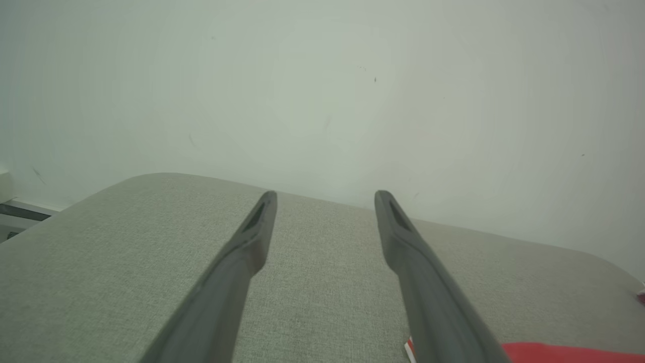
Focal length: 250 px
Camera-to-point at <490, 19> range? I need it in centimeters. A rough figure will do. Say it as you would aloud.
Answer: Forty-six centimetres
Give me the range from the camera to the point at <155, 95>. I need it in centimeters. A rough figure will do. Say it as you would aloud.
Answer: Fifty-four centimetres
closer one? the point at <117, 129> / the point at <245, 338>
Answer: The point at <245, 338>
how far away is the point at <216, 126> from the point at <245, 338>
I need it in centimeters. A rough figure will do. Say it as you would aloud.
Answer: Fifty centimetres
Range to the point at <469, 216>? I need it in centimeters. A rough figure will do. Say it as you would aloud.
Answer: Sixty-four centimetres
